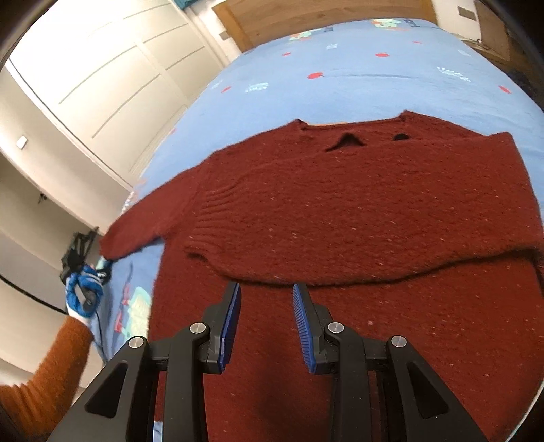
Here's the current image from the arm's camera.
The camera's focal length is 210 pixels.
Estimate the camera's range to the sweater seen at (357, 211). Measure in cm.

about 17.7 cm

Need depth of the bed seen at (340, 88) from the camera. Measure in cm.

about 33.5 cm

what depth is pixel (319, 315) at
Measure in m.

about 0.088 m

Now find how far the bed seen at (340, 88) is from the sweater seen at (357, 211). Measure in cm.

about 32.4 cm

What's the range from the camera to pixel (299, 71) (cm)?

about 46.8 cm

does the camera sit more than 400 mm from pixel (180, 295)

no

